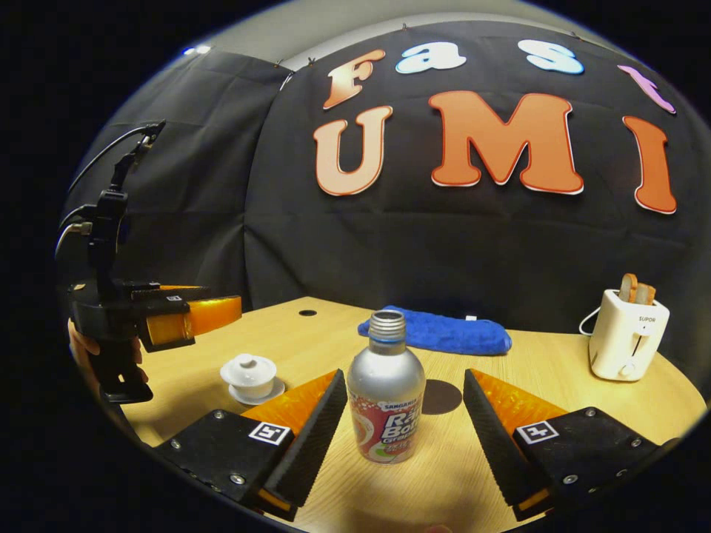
[request] Find a dark coaster. Give the pixel, then the depth in m.
[reply] 440,397, 0.257 metres
[request] Point to a desk, then give the depth in m.
[reply] 578,384, 0.187 metres
[request] Which is the closer of the two, pixel 372,232 or pixel 551,268?
[reply] pixel 551,268
[request] Range to the blue towel (m)?
[reply] 0.408 metres
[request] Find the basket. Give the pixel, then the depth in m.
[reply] not in view
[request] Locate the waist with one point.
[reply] not in view
